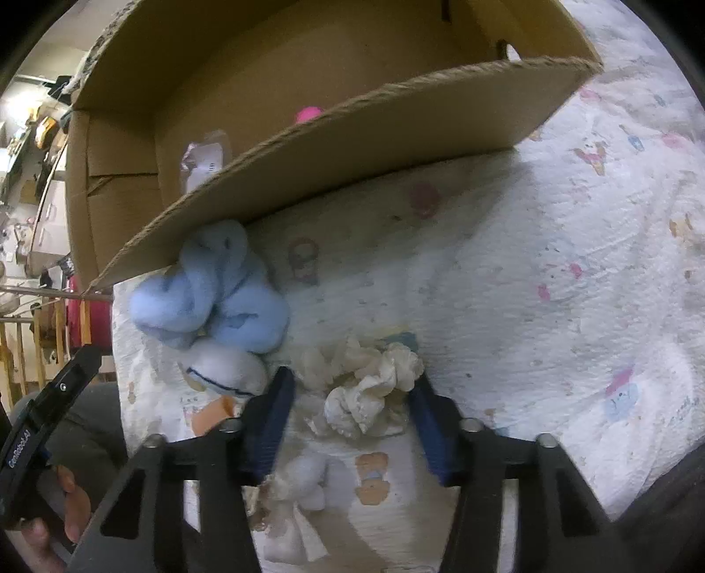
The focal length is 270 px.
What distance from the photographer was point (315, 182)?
105 millimetres

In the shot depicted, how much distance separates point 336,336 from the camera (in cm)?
13.2

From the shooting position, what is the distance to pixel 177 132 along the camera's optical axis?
0.172 metres

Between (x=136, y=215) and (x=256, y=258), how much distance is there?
5.99 inches

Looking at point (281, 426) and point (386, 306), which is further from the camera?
point (386, 306)

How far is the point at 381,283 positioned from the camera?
0.122m

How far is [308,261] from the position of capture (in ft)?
0.467

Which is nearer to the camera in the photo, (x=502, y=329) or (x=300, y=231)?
(x=502, y=329)

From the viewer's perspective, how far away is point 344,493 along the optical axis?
0.115 m

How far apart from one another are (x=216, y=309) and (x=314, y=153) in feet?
0.309

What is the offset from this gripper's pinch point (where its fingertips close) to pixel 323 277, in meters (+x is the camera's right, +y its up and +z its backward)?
(-0.015, 0.051, -0.008)

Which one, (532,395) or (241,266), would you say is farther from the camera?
(241,266)

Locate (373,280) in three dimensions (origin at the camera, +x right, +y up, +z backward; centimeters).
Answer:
(1.0, 1.2, -12.4)

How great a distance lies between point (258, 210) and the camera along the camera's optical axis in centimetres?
12.8

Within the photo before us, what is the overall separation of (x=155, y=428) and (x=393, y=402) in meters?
0.251

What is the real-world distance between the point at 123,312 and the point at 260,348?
0.243 m

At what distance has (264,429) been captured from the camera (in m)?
0.078

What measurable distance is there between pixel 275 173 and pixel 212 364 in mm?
96

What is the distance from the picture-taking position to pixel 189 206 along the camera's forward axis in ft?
0.227

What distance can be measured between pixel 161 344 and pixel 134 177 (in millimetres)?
159

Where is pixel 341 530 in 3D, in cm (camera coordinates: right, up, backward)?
(-0.5, -11.3, -10.3)

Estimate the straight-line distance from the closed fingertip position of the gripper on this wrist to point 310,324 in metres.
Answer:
0.036

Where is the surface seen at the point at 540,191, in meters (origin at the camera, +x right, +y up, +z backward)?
(0.079, 0.047, -0.085)

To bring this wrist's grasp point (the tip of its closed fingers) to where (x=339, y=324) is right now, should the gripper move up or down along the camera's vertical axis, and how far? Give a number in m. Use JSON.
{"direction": "up", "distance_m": 0.028}

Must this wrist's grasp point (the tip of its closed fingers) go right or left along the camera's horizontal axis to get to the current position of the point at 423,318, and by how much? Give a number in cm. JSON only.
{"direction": "right", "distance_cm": 2.9}
